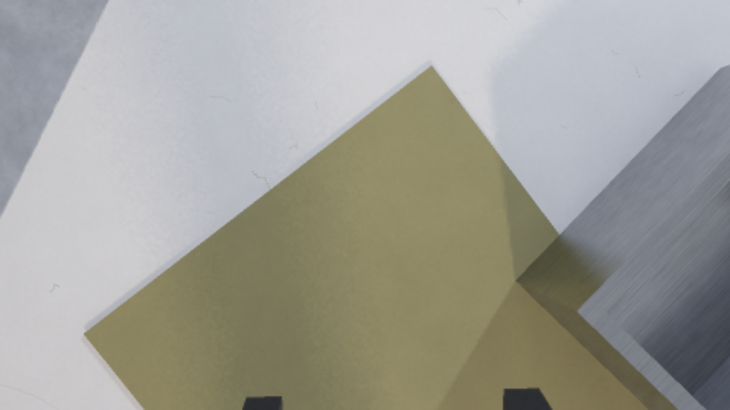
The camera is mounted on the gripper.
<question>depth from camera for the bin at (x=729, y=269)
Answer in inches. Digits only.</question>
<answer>11.5</answer>
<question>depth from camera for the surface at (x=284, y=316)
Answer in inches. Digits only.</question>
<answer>11.3</answer>
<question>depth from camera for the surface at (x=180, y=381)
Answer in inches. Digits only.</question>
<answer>11.3</answer>
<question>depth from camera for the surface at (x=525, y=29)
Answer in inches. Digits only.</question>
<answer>11.5</answer>
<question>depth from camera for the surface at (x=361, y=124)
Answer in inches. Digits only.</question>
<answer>11.3</answer>
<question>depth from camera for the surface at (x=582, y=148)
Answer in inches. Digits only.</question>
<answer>11.6</answer>
